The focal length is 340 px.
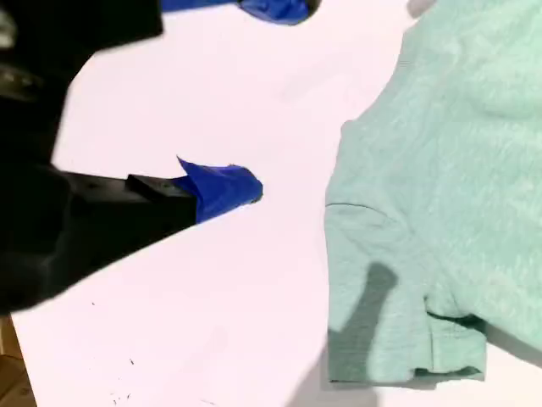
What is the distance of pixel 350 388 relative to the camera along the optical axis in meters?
0.127

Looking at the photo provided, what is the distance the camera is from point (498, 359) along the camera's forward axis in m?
0.105
